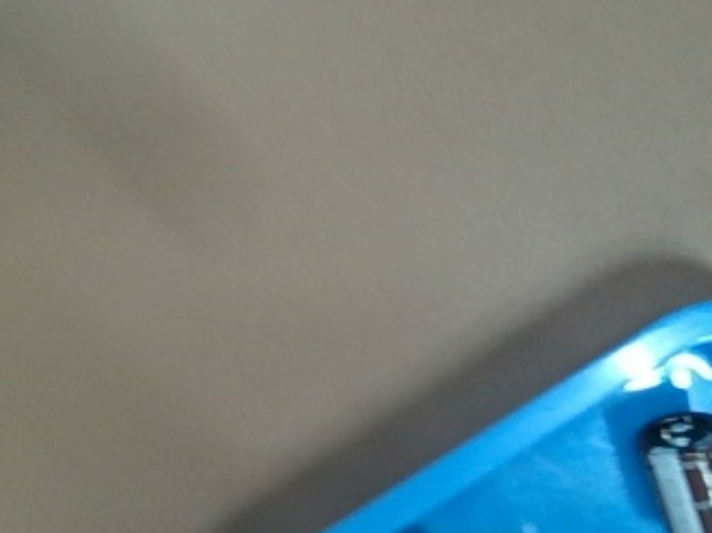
Prompt: please estimate depth for the spot at [631, 46]
a: 2.8 inches
b: 11.8 inches
c: 23.9 inches
d: 5.8 inches
Response: b: 11.8 inches

Prompt: How far does the camera sit from the spot at [182, 320]?
a: 12.2 inches
b: 23.1 inches
Response: a: 12.2 inches

Prompt: the depth at the spot at [615, 337]?
a: 12.6 inches
b: 7.2 inches
Response: a: 12.6 inches

Prompt: What's the z-distance of the spot at [631, 98] from the camera?
a: 11.9 inches
b: 4.8 inches
c: 7.5 inches
d: 3.0 inches
Response: a: 11.9 inches

Prompt: Say the depth of the spot at [508, 169].
a: 5.9 inches
b: 12.0 inches
Response: b: 12.0 inches

Prompt: Please tell me the depth of the spot at [255, 277] as seen from the camera.
a: 12.1 inches
b: 57.5 inches
c: 26.4 inches
Response: a: 12.1 inches

Prompt: Need depth of the spot at [244, 1] from the camera.
a: 20.5 inches
b: 37.2 inches
c: 11.3 inches
Response: c: 11.3 inches

